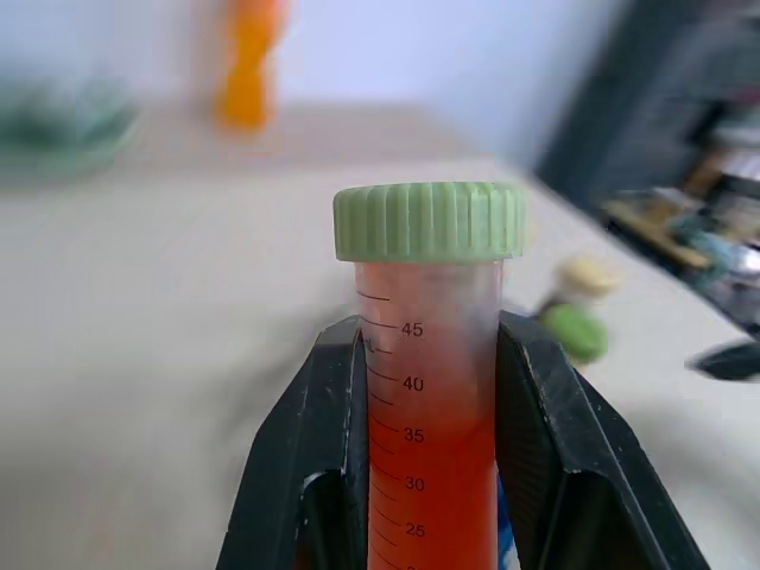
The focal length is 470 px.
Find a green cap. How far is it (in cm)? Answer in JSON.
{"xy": [420, 222], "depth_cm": 7.3}
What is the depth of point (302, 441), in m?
0.063
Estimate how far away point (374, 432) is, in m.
0.088
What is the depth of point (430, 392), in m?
0.081
